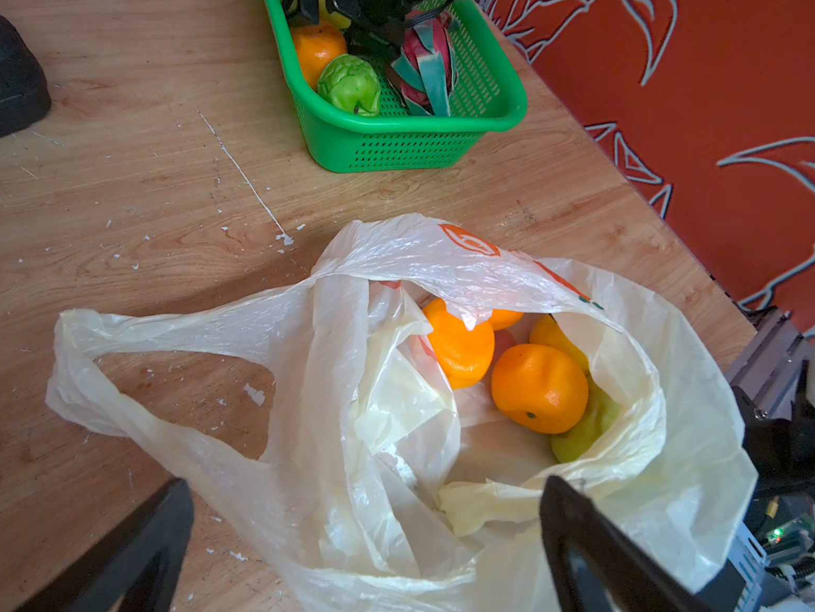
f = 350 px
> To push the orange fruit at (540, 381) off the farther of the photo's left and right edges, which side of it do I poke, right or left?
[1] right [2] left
[1]
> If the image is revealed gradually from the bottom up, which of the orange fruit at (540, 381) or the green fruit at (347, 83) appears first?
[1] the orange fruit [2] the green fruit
[1]
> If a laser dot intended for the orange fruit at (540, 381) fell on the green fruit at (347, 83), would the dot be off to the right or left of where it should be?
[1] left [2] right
[1]
